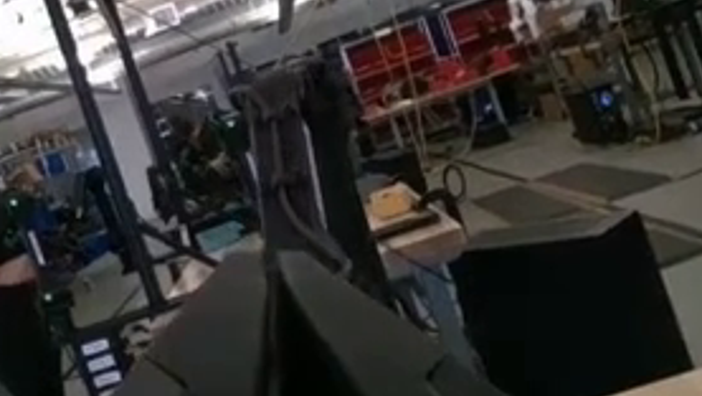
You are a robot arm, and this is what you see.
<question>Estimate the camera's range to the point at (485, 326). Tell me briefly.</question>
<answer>2.74 m.</answer>
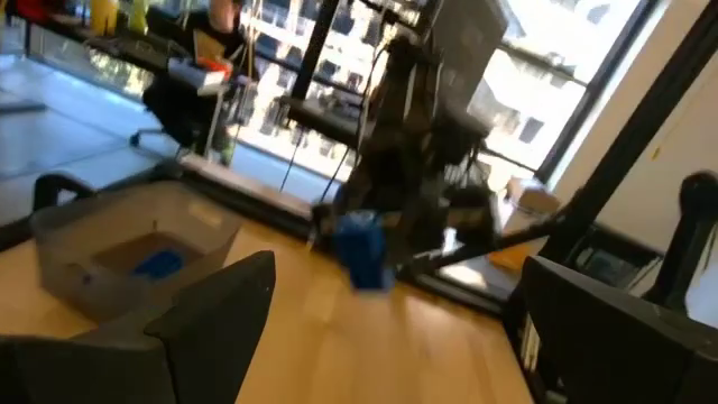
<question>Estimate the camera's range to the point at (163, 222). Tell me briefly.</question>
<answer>0.58 m.</answer>
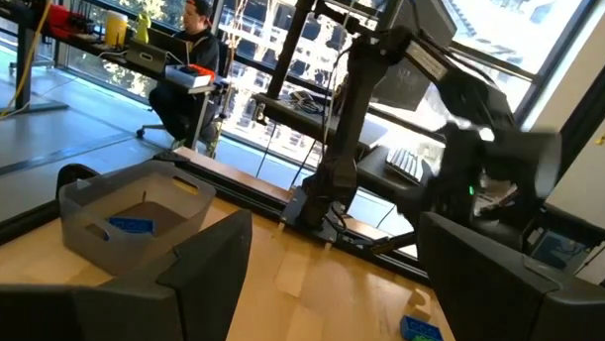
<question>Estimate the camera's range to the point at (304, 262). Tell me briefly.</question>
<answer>0.63 m.</answer>
